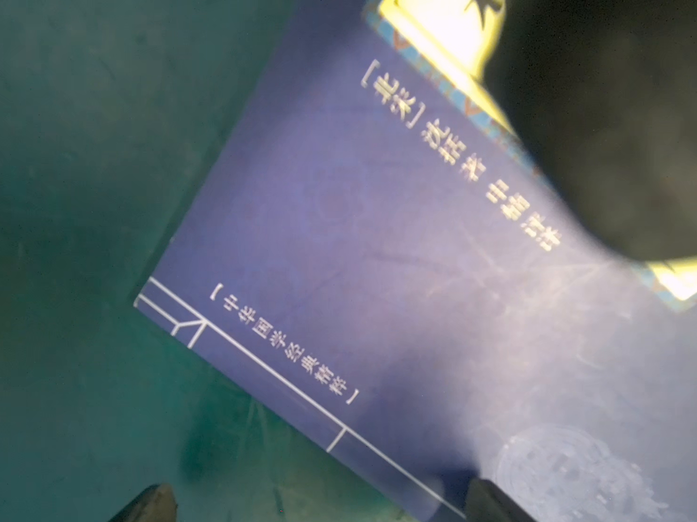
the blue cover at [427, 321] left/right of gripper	Right
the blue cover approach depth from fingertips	15 mm
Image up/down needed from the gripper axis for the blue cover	Up
